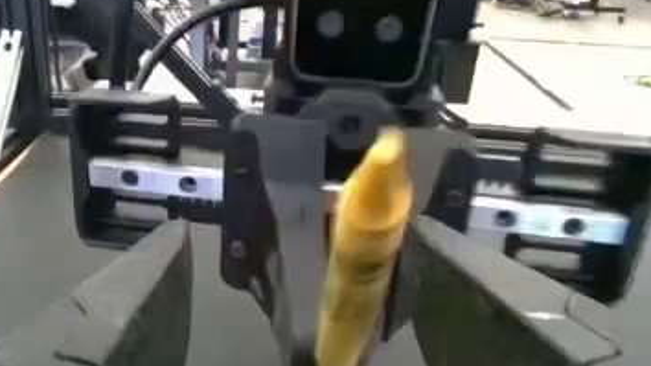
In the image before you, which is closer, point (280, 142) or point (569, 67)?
point (280, 142)

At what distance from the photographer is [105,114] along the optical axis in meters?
0.190

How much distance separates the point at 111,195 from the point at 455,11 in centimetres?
12.9

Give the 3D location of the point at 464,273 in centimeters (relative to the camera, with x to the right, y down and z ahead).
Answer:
(1.8, 1.2, 8.5)

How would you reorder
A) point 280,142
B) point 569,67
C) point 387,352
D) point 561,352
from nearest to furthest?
point 561,352
point 280,142
point 387,352
point 569,67

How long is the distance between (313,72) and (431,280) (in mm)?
120

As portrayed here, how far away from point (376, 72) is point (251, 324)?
223mm

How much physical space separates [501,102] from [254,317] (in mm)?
3102

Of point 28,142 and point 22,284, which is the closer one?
point 22,284

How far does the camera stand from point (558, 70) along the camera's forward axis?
386.6 cm

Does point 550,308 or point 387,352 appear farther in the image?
point 387,352

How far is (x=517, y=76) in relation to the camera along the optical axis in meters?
3.739

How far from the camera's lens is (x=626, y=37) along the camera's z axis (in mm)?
4527

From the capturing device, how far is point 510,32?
4518mm

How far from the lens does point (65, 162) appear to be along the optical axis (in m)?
0.546

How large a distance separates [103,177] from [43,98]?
1.502ft

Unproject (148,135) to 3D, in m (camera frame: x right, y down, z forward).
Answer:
(-0.060, -0.016, 0.196)

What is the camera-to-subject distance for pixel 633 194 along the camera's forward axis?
0.192m

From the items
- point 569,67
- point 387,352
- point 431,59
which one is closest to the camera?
point 431,59

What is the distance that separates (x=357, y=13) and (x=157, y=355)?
0.448 feet

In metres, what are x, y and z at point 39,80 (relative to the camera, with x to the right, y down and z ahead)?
(-0.294, -0.106, 0.579)

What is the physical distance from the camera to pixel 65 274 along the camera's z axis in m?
0.394

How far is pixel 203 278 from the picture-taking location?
0.410 meters
